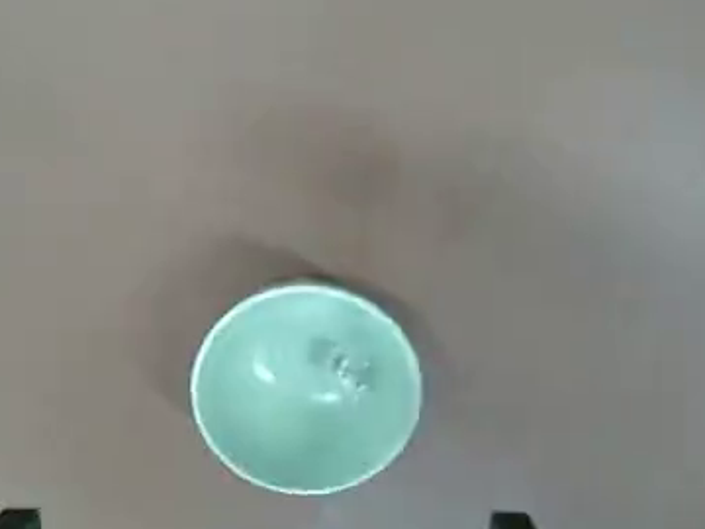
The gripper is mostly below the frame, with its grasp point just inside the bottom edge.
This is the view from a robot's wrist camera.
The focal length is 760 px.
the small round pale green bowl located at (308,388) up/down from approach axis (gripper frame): 5.1 cm down
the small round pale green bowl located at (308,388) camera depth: 44.5 cm
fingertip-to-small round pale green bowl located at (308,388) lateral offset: 0.2 cm right
